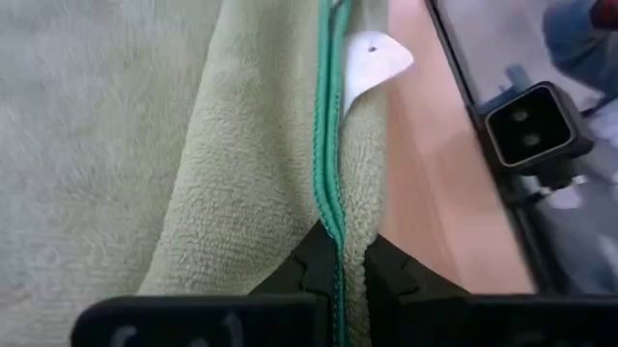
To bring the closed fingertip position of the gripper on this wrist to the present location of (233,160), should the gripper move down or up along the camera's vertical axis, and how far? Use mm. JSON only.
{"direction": "up", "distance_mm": 24}

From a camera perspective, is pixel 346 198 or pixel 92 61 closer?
pixel 346 198

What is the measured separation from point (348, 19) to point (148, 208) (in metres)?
0.102

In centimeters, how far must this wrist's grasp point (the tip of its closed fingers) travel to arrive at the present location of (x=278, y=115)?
4.7

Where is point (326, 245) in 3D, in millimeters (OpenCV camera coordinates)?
(4, 18, 81)

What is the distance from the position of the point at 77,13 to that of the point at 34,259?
10.0 cm

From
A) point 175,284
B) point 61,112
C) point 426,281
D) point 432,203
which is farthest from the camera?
point 432,203

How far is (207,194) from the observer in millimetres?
92

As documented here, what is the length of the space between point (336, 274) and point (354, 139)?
1.82 inches

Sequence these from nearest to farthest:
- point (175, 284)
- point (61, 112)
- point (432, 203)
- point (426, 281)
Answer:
1. point (426, 281)
2. point (175, 284)
3. point (61, 112)
4. point (432, 203)

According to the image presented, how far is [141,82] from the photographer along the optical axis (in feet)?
0.406

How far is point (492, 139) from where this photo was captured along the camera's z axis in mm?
207

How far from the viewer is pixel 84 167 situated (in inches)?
4.00

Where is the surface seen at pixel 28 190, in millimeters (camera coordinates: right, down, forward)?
(-89, 4, 97)

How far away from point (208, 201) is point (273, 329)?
0.063 m

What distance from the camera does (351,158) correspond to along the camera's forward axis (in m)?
0.097

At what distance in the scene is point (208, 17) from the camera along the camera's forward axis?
14.3 centimetres

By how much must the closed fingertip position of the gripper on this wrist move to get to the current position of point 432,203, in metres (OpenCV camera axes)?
(0.059, -0.003, 0.071)

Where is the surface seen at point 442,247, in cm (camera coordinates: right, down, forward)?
(7.2, 3.9, 17.1)

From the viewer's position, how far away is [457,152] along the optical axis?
0.210 metres

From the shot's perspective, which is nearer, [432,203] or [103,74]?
[103,74]

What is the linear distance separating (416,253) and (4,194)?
0.165 metres

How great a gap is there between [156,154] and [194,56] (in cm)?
4.9

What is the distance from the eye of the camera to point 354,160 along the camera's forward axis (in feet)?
0.314

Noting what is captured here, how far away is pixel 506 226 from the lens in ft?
0.664

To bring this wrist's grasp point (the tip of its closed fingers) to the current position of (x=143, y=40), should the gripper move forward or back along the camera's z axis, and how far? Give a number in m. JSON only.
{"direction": "forward", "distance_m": 0.024}

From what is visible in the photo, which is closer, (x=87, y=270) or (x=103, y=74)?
(x=87, y=270)
